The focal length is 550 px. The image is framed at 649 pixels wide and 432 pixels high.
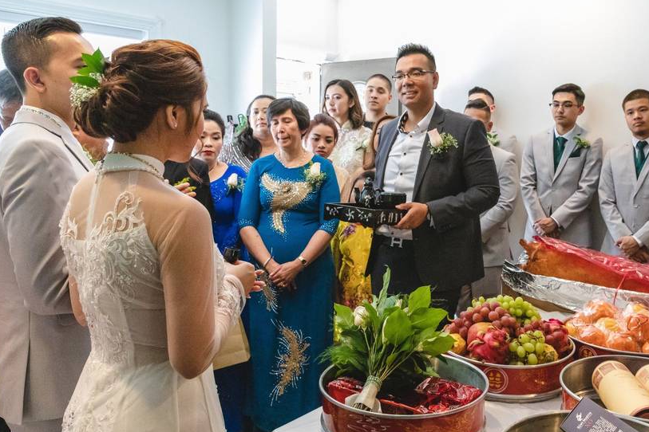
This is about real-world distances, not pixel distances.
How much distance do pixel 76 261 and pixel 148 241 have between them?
23 cm

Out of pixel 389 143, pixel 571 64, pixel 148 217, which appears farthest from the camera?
pixel 571 64

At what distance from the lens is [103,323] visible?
1.10 m

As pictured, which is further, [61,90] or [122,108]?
[61,90]

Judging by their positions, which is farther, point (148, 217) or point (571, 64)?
point (571, 64)

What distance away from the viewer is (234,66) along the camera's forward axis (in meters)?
5.64

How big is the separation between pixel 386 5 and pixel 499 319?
5.87 meters

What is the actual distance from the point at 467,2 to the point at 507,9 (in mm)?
505

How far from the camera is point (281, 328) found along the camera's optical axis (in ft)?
9.59

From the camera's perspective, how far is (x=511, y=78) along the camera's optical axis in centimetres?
535

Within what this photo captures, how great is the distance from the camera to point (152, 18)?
511 cm

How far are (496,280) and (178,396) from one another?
3.47 metres

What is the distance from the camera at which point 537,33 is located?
510 centimetres

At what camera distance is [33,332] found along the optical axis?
146cm

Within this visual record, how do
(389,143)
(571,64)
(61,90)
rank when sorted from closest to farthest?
(61,90)
(389,143)
(571,64)

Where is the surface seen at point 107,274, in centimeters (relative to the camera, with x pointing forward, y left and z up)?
(105, 41, -11)

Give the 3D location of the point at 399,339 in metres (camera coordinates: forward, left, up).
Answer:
(1.16, -0.16, -0.26)

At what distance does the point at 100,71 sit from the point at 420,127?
5.45 ft

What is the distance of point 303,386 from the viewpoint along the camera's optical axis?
291 centimetres

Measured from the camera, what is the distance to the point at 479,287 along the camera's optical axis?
4.14 metres

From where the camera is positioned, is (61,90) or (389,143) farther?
(389,143)

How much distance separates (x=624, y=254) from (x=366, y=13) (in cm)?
430

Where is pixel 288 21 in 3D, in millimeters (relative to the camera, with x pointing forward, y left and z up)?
(6719, 434, 2367)
